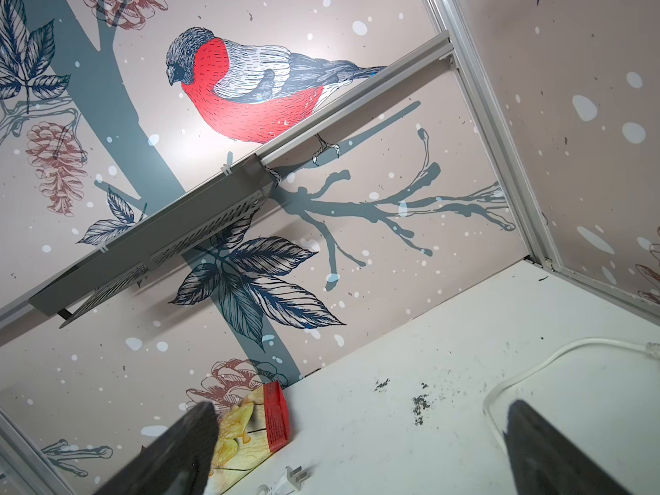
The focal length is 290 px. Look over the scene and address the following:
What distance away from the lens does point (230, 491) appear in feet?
1.53

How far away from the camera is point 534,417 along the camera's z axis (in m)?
0.08

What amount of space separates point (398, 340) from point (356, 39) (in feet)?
1.76

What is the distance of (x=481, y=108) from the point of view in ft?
1.67

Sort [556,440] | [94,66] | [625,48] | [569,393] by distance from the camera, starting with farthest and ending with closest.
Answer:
[94,66]
[569,393]
[625,48]
[556,440]

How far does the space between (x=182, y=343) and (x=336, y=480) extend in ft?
1.55

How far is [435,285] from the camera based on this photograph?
0.61 meters

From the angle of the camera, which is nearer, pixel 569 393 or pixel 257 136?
pixel 569 393

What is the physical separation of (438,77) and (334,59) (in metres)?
0.20

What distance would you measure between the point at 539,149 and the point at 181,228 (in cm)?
56.5

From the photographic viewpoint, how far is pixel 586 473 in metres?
0.06

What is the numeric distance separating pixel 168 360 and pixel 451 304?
0.63 metres

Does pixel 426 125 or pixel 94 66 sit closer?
pixel 426 125

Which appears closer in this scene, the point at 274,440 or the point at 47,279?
the point at 274,440

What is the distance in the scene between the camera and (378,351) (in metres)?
0.56

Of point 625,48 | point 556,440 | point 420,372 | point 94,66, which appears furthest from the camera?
point 94,66

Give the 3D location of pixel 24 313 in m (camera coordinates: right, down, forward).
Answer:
(-0.597, 0.122, 0.648)

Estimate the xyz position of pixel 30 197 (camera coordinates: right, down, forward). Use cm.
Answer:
(-59.6, -9.5, 65.8)

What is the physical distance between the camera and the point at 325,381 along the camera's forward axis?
582mm

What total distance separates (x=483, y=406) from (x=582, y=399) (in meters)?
0.10

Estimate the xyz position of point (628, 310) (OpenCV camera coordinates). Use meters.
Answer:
(0.378, 0.075, 0.331)

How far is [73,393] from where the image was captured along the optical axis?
0.73 metres

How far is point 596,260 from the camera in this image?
42.4 cm
